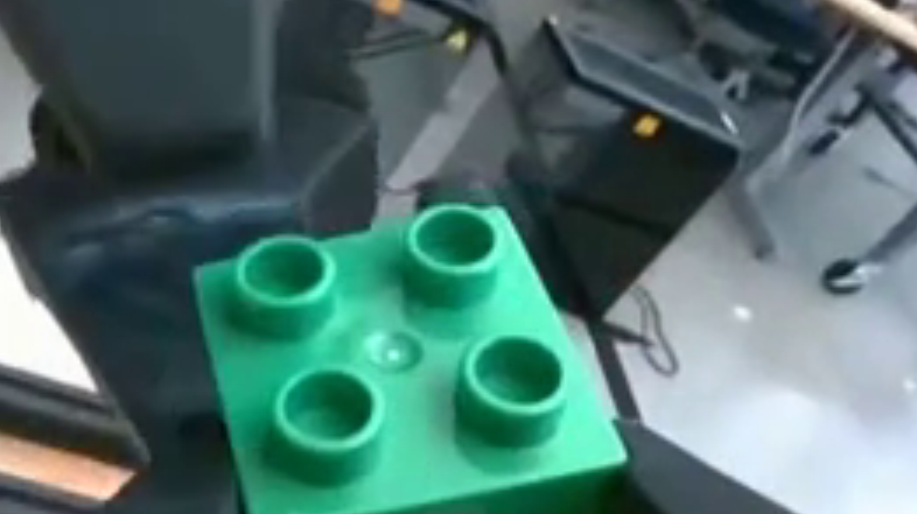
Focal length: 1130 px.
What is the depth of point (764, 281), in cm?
311.7
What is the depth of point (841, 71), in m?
3.348
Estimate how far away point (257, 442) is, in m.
0.091
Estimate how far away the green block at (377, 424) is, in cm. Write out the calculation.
True size: about 3.1 cm
Edge pixels: (233, 453), (597, 381)
Size in pixels = sqrt((597 - 233)^2 + (453 - 381)^2) = 371 px
Depth = focal length * true size / size in pixels = 1130 * 3.1 / 371 = 9.4 cm
